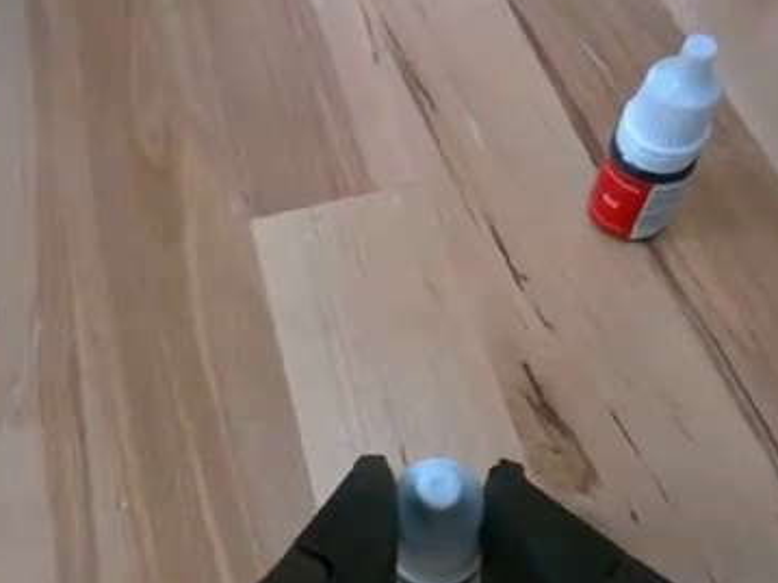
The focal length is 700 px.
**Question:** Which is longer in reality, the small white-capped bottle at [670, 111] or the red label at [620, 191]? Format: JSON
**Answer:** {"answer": "small white-capped bottle"}

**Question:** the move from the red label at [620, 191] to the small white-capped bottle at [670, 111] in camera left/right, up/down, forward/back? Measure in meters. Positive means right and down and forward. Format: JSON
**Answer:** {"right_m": 0.004, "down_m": -0.011, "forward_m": -0.019}

